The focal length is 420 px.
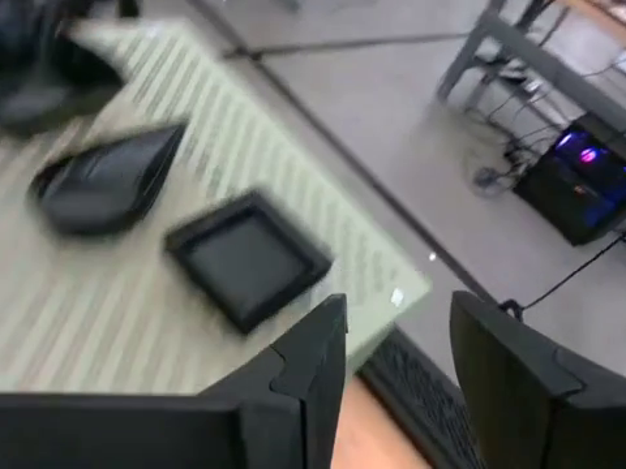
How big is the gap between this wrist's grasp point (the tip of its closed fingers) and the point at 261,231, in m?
0.138

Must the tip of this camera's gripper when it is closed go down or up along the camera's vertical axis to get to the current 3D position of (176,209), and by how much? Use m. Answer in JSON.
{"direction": "up", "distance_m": 0.035}

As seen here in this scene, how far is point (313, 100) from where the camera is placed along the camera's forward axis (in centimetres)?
216.2

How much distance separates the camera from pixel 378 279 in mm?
271

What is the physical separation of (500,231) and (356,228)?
6.146ft

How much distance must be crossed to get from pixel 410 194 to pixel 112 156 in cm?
178.4

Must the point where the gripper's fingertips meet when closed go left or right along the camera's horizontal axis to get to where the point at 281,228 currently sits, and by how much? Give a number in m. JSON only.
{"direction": "left", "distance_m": 0.038}

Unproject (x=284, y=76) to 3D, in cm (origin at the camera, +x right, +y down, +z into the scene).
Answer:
(-14.1, -82.7, 223.1)

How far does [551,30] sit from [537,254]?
1705 mm

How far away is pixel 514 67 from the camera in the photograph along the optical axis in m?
2.484

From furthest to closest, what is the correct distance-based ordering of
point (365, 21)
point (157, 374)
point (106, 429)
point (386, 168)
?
point (365, 21) > point (386, 168) > point (157, 374) > point (106, 429)

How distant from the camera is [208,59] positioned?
1.200 feet

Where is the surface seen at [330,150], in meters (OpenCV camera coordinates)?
(0.086, -0.388, 1.956)

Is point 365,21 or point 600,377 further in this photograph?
point 365,21

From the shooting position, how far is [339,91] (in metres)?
2.293

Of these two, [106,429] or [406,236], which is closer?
[106,429]

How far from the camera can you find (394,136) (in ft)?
7.179

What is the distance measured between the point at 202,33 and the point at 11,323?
2367mm

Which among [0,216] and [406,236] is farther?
[406,236]

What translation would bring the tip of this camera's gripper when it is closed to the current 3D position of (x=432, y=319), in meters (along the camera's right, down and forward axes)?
(0.419, 0.295, 1.406)

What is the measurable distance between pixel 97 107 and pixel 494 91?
303.7 centimetres

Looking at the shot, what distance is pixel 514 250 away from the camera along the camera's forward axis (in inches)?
74.46

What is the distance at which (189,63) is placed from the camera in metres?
0.355

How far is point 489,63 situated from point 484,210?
108.6 centimetres

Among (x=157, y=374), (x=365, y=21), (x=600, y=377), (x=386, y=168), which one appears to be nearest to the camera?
(x=600, y=377)

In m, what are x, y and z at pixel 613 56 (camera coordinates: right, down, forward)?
(2.393, -1.421, 3.119)

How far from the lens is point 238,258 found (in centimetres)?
22.1
